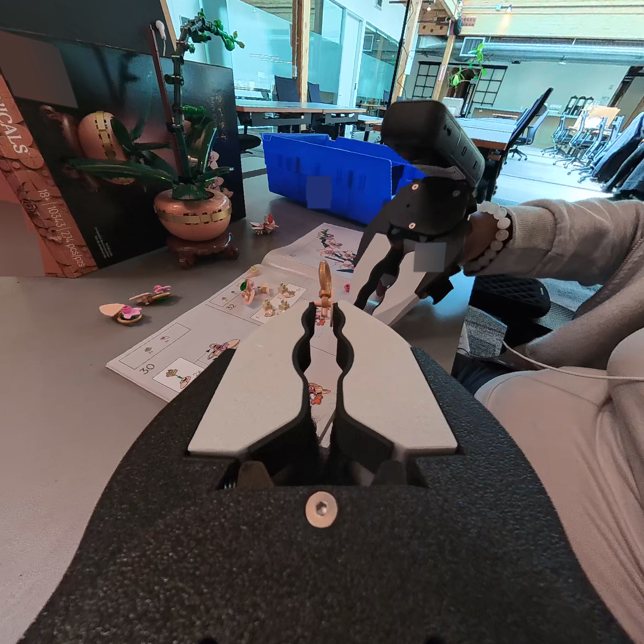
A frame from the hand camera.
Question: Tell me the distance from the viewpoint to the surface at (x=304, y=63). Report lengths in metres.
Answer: About 3.685 m from the camera.

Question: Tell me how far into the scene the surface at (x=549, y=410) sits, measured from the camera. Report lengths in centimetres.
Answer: The surface at (x=549, y=410) sits about 23.1 cm away.

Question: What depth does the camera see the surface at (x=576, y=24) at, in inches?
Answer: That's 168.8 in.

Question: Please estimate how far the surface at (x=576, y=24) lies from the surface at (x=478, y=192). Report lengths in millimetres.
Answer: They're about 5525 mm apart.

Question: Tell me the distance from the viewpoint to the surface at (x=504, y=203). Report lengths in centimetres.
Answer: Approximately 328.3 cm.

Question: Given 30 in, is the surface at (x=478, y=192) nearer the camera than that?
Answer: no

